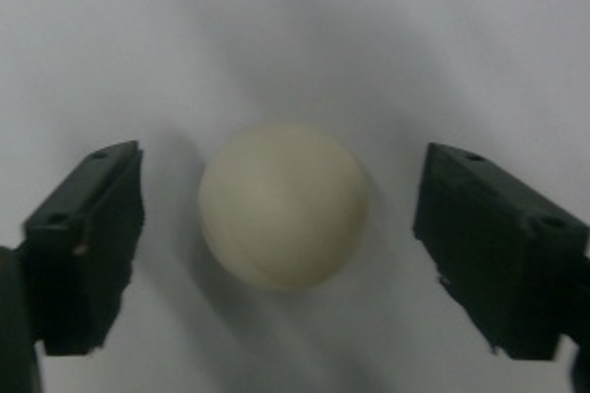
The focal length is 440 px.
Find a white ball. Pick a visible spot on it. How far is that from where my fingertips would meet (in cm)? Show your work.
Where the fingertips would meet: at (270, 174), depth: about 11.2 cm
White ball: at (283, 208), depth: about 9.6 cm
Ahead = object depth - fingertip depth = 9.6 - 11.2 = -1.6 cm
Right of the fingertips: about 0.2 cm
Down from the fingertips: about 0.7 cm
Total distance = sqrt(ahead^2 + right^2 + down^2) = sqrt((-1.6)^2 + 0.2^2 + 0.7^2) = 1.8 cm
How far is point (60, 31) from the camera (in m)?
0.127
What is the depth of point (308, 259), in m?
0.098
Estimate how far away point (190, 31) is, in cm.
13.1
